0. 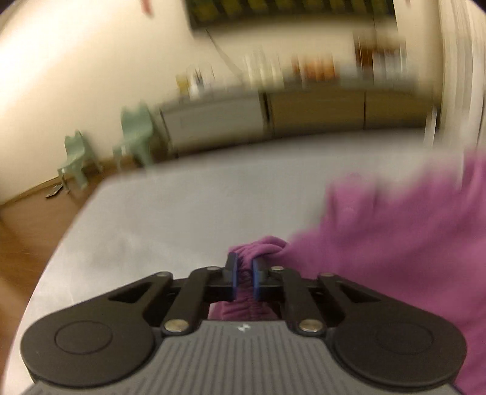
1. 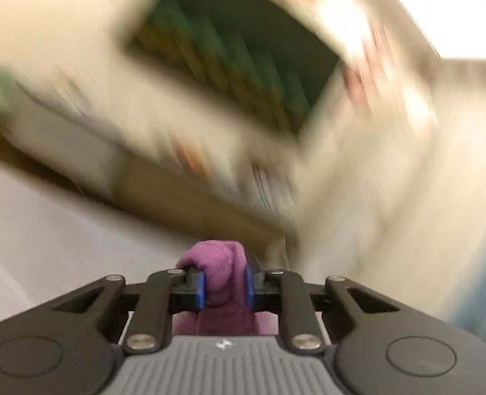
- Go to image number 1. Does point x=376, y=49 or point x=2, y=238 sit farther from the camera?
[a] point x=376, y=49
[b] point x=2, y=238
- a
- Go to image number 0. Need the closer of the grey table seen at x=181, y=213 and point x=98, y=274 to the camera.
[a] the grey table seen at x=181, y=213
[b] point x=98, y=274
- b
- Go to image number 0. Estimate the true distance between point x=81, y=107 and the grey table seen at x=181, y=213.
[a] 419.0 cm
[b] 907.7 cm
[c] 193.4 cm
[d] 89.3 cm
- c
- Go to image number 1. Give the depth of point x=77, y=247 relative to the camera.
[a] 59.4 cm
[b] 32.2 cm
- b
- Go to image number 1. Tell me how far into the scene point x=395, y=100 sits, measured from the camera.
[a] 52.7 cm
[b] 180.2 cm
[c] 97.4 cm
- b
